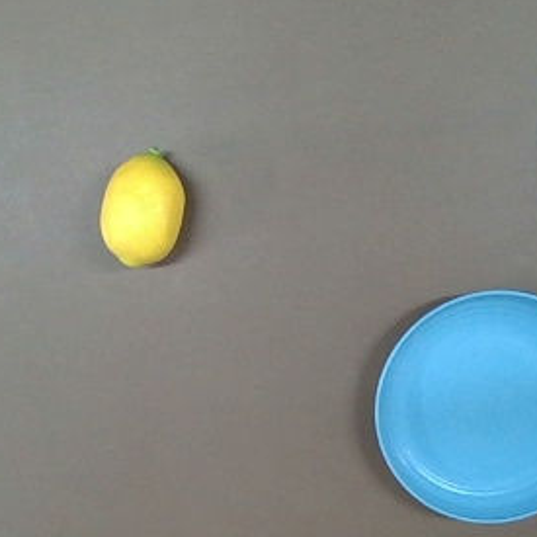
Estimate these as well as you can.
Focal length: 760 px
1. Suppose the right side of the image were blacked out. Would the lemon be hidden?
No
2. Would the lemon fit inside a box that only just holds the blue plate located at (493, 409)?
Yes
